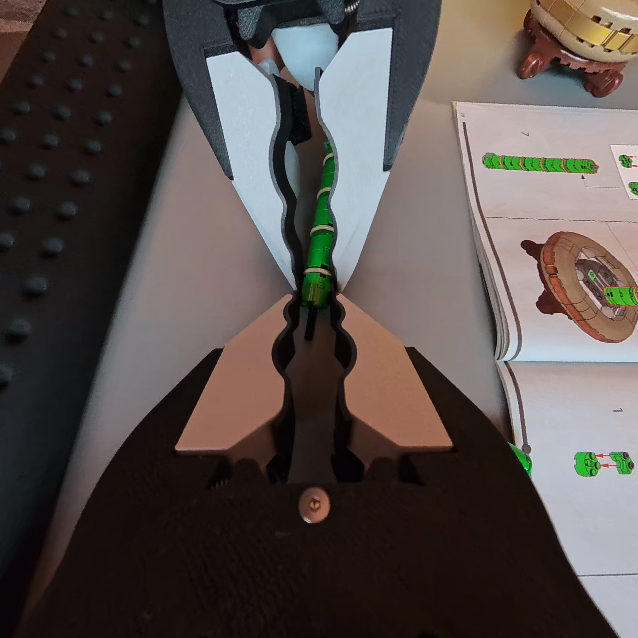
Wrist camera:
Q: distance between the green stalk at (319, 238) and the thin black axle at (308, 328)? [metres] Roughly 0.050 metres
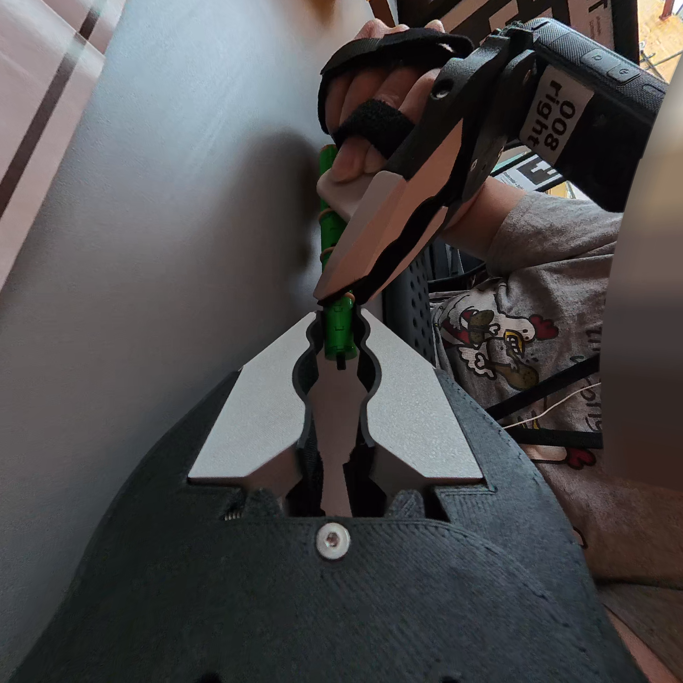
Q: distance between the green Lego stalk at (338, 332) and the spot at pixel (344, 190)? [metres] Roughly 0.072 metres
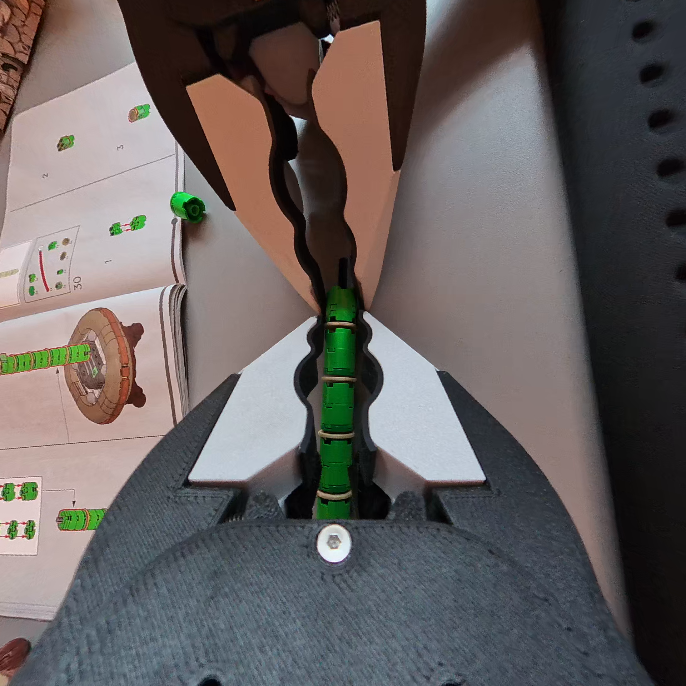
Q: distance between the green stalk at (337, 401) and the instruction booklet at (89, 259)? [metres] Roughly 0.206 metres
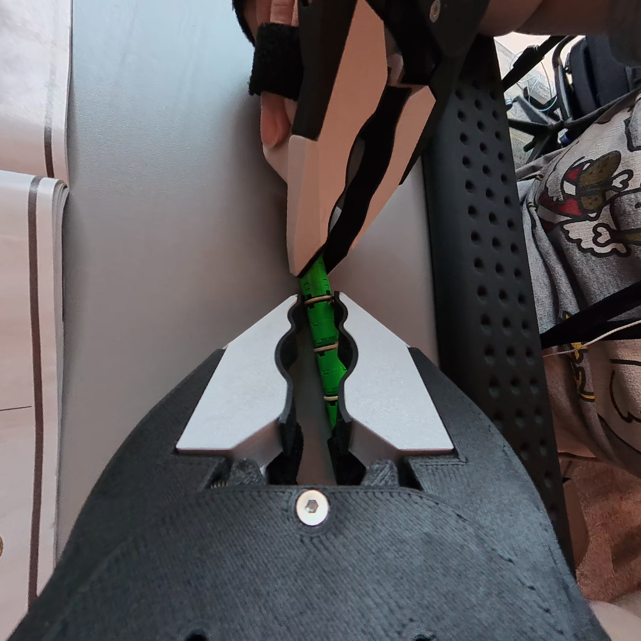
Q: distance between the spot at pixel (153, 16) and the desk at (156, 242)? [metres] Roughly 0.130 metres
